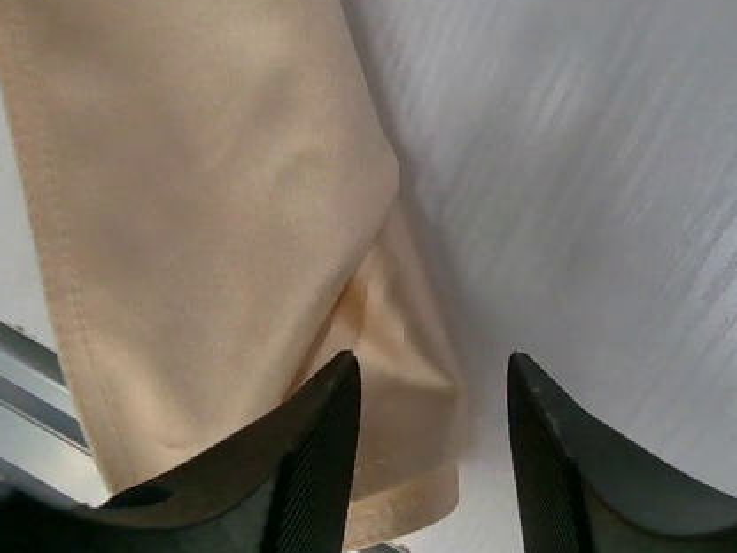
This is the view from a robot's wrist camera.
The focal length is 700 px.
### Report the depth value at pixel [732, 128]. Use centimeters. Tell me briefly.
The camera is separated from pixel [732, 128] by 13.8 cm.

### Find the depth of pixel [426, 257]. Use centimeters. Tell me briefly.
The distance between the lens and pixel [426, 257] is 16.9 cm.

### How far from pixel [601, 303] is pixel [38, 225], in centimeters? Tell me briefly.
distance from pixel [38, 225] to pixel [601, 303] is roughly 13.8 cm

